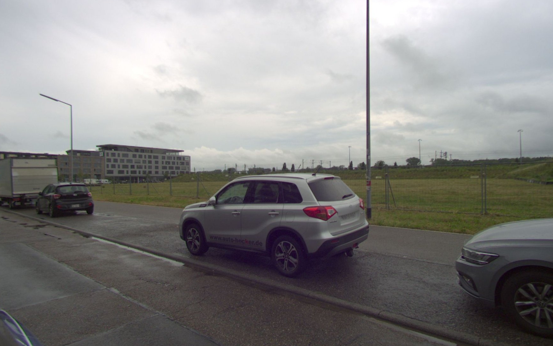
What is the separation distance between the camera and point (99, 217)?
1263cm

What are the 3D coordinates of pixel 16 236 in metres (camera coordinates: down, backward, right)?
(1.76, -8.99, -7.38)

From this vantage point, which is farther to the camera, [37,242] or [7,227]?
[7,227]

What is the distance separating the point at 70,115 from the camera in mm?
29058

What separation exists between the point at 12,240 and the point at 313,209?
27.8ft

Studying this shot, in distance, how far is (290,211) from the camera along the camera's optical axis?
497 cm

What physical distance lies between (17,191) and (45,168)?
1847 mm

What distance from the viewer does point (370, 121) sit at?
1022cm

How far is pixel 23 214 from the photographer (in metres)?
15.2

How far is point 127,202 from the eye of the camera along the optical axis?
774 inches

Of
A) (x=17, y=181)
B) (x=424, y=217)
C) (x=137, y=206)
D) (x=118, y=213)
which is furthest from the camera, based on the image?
(x=17, y=181)

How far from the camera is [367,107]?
1014 cm

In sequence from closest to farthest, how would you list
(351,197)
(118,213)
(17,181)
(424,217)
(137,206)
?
(351,197) < (424,217) < (118,213) < (137,206) < (17,181)

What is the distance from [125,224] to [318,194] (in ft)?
27.3

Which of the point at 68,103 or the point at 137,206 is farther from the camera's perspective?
the point at 68,103

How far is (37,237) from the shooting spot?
903cm

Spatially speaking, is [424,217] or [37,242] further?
[424,217]

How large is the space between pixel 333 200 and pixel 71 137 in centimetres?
3136

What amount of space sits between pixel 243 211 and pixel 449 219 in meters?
6.89

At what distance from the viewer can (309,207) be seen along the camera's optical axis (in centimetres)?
490

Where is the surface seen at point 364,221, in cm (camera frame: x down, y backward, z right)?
(80, -538, 151)

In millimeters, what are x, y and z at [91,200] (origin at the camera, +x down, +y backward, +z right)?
(1268, -14816, -8654)

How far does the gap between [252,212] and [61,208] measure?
12.4m
